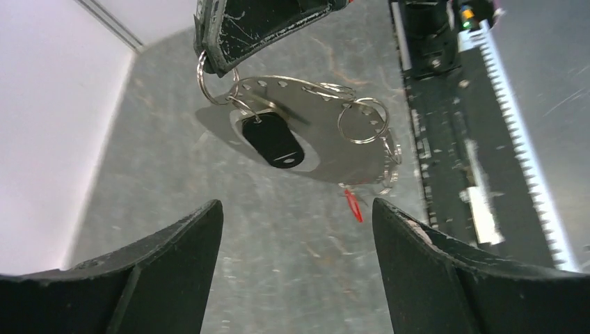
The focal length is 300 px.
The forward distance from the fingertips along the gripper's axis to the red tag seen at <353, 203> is 6 inches.
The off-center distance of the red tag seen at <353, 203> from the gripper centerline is 3 inches right.
